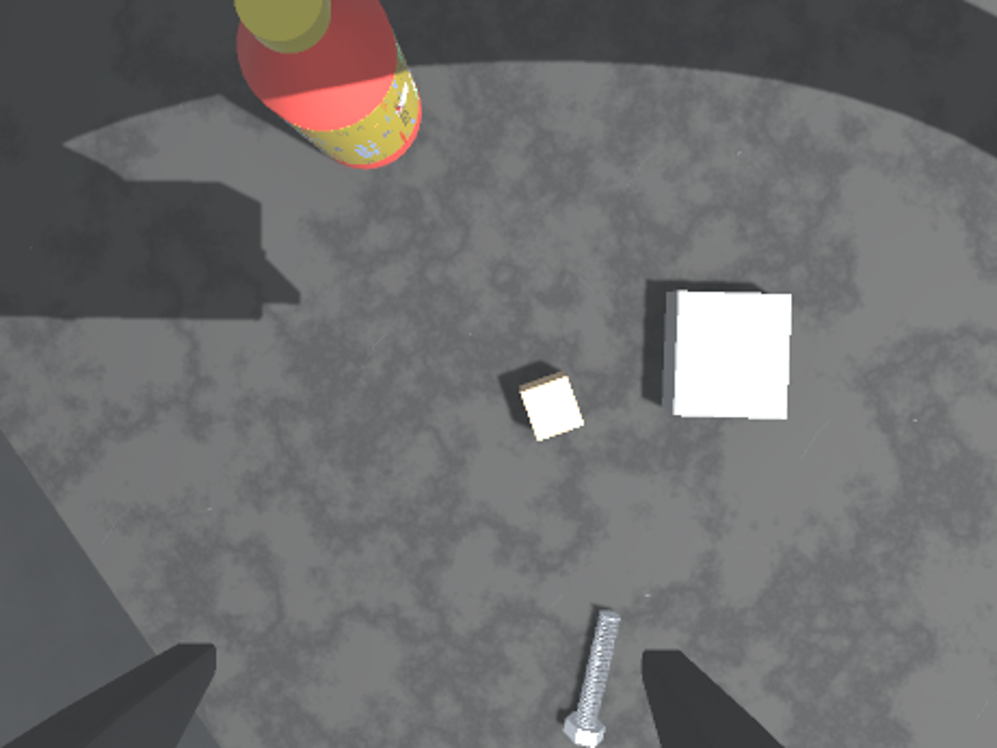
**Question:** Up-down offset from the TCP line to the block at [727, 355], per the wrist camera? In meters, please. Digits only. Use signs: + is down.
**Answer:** -0.032

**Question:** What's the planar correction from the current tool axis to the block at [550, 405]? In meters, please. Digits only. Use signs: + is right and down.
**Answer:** 0.040, -0.007

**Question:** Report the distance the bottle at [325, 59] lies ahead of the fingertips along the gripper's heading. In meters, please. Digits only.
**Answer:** 0.161

